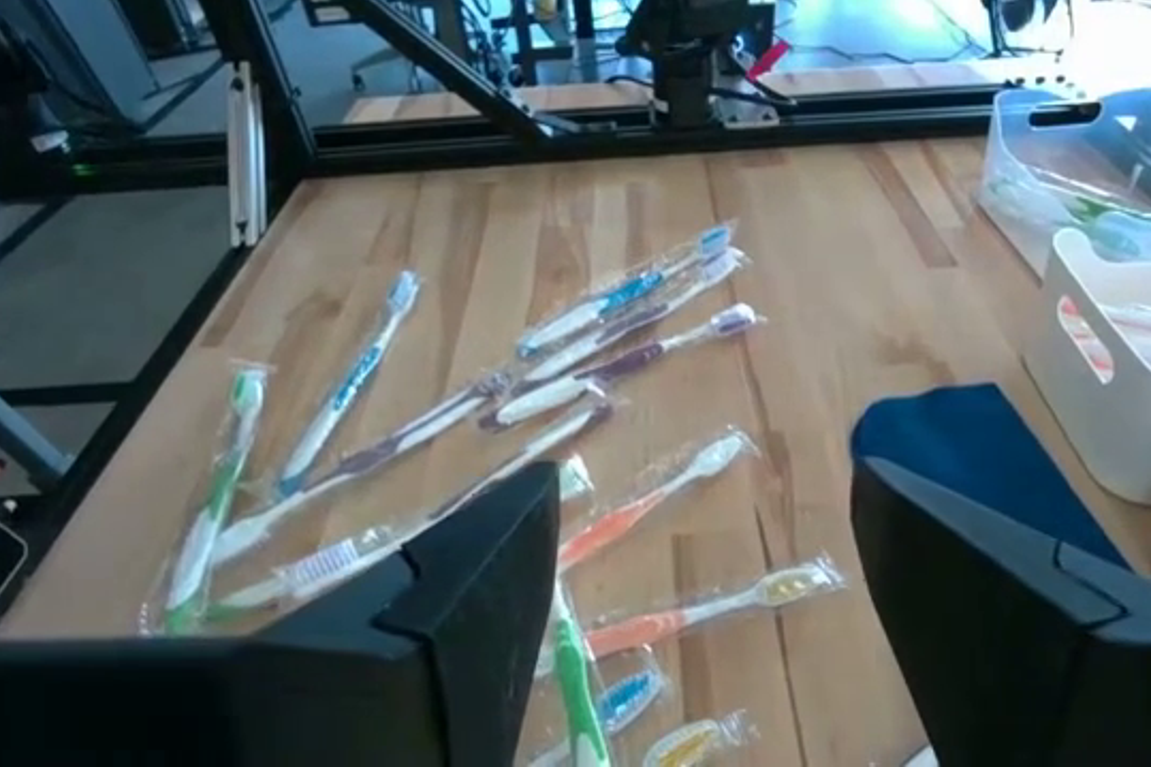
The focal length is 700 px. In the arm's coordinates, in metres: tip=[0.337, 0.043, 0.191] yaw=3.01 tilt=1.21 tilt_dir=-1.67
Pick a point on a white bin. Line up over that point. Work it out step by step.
White bin: at (1141, 424)
Spot straight below the gripper: below the picture
Error right in the picture ≈ 0.194 m
Error up in the picture ≈ 0.150 m
Picture right, in the arm's axes = (cos(yaw), sin(yaw)) = (cos(3.01), sin(3.01)) = (-0.991, 0.131)
Picture up, in the arm's axes = (-sin(yaw), cos(yaw)) = (-0.131, -0.991)
Move = error right × picture right + error up × picture up = 0.194 × (-0.991, 0.131) + 0.150 × (-0.131, -0.991) = (-0.212, -0.123) m
Goal = tip + move = (0.337, 0.043) + (-0.212, -0.123) = (0.125, -0.080) m
Distance to move = √((-0.212)² + (-0.123)²) = 0.245 m
Lined up already (within 0.02 m)? 0.245 ≥ 0.02, so no
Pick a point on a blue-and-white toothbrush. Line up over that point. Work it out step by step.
Blue-and-white toothbrush: at (400, 298)
Spot straight below the gripper: below the picture
Error right in the picture ≈ -0.205 m
Error up in the picture ≈ 0.325 m
Picture right, in the arm's axes = (cos(yaw), sin(yaw)) = (cos(3.01), sin(3.01)) = (-0.991, 0.131)
Picture up, in the arm's axes = (-sin(yaw), cos(yaw)) = (-0.131, -0.991)
Move = error right × picture right + error up × picture up = -0.205 × (-0.991, 0.131) + 0.325 × (-0.131, -0.991) = (0.161, -0.349) m
Goal = tip + move = (0.337, 0.043) + (0.161, -0.349) = (0.498, -0.306) m
Distance to move = √(0.161² + (-0.349)²) = 0.384 m
Lined up already (within 0.02 m)? 0.384 ≥ 0.02, so no
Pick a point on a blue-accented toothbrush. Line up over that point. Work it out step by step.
Blue-accented toothbrush: at (605, 304)
Spot straight below the gripper: below the picture
Error right in the picture ≈ -0.065 m
Error up in the picture ≈ 0.321 m
Picture right, in the arm's axes = (cos(yaw), sin(yaw)) = (cos(3.01), sin(3.01)) = (-0.991, 0.131)
Picture up, in the arm's axes = (-sin(yaw), cos(yaw)) = (-0.131, -0.991)
Move = error right × picture right + error up × picture up = -0.065 × (-0.991, 0.131) + 0.321 × (-0.131, -0.991) = (0.022, -0.327) m
Goal = tip + move = (0.337, 0.043) + (0.022, -0.327) = (0.359, -0.284) m
Distance to move = √(0.022² + (-0.327)²) = 0.328 m
Lined up already (within 0.02 m)? 0.328 ≥ 0.02, so no
